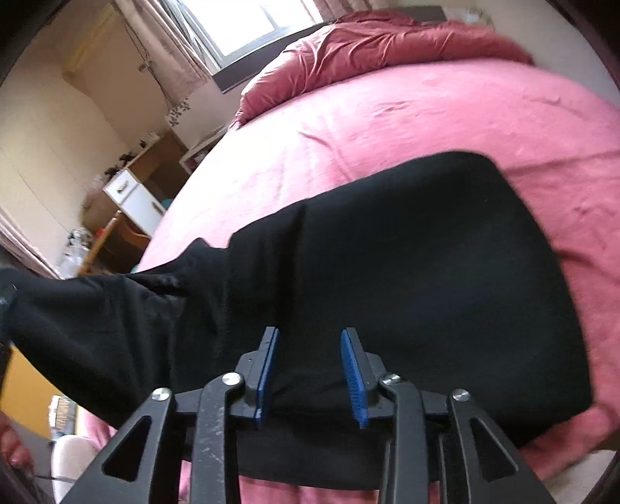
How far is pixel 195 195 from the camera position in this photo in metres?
0.532

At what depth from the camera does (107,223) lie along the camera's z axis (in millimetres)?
1254

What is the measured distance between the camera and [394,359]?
12.3 cm

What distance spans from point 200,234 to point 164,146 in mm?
2123

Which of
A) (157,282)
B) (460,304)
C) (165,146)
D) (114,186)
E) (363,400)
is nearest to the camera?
(363,400)

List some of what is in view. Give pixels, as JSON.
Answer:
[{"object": "black pants", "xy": [407, 271]}]

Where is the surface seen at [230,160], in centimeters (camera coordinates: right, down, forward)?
(-20.9, -30.3, 57.9)

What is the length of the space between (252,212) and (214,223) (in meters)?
0.085

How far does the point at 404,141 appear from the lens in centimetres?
27.3

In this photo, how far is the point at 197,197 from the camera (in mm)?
516

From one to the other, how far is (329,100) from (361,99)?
0.152m

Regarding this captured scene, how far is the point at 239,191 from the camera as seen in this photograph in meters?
0.395

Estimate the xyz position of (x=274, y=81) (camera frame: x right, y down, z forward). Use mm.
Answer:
(-150, -878, 839)

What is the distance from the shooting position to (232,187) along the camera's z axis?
0.425 m

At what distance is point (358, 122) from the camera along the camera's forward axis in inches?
14.62

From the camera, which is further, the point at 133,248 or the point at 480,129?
the point at 133,248

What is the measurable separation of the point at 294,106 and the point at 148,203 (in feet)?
4.393

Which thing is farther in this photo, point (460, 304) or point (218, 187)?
point (218, 187)
